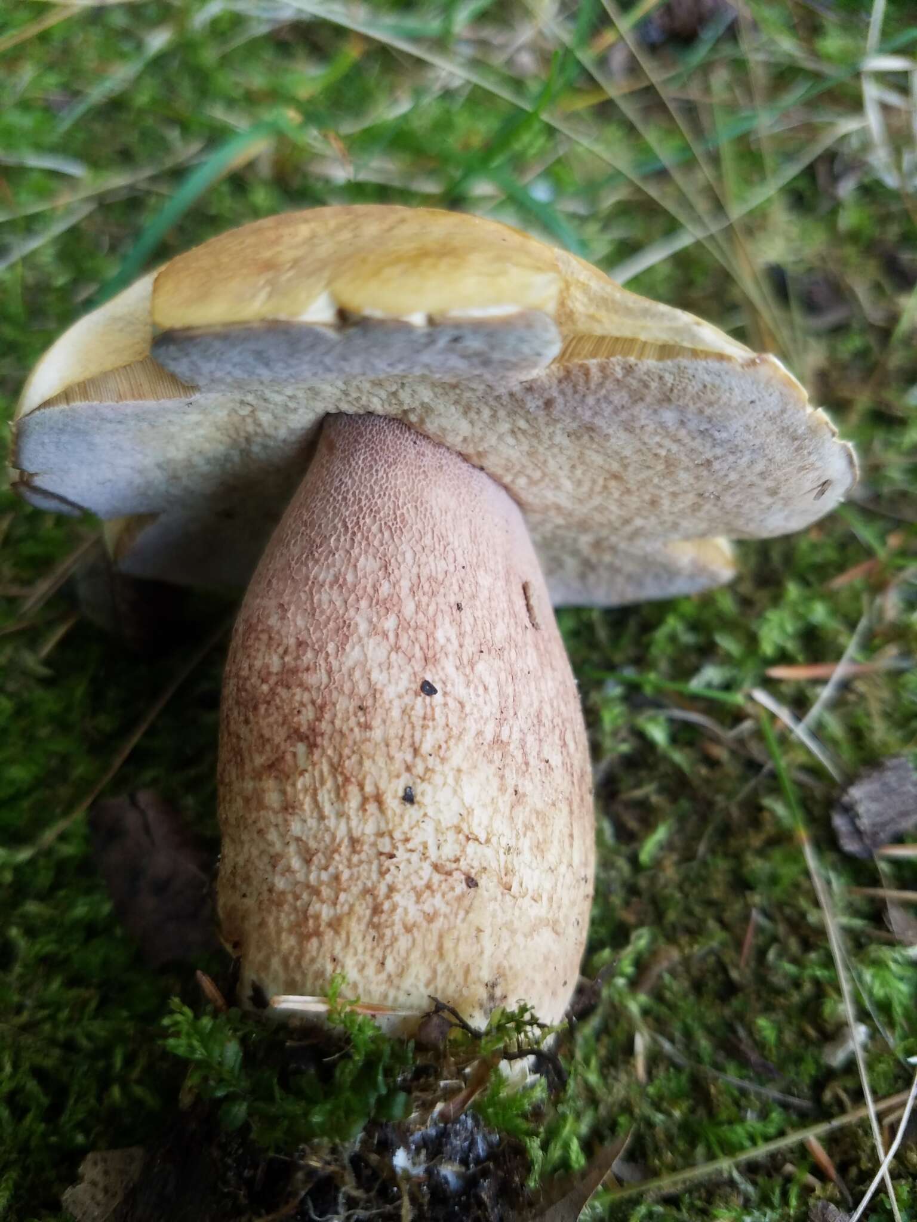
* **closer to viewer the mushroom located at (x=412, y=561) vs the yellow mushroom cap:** yellow mushroom cap
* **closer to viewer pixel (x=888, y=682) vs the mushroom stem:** mushroom stem
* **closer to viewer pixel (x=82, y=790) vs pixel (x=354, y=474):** pixel (x=354, y=474)
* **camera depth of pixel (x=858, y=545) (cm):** 22.1
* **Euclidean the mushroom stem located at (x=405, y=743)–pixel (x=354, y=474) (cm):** 3.8
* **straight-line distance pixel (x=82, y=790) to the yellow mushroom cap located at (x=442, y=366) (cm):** 10.0
